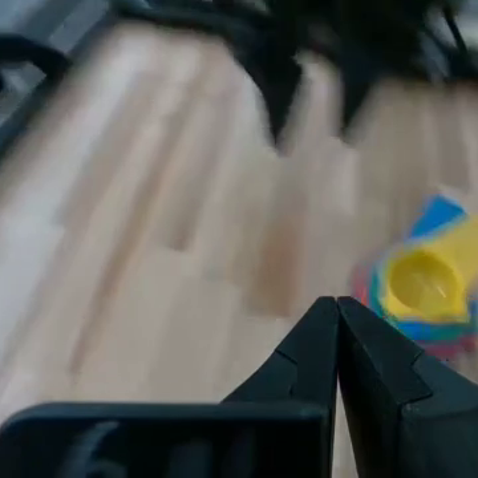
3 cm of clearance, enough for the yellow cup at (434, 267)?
no
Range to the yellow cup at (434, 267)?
~28.2 cm
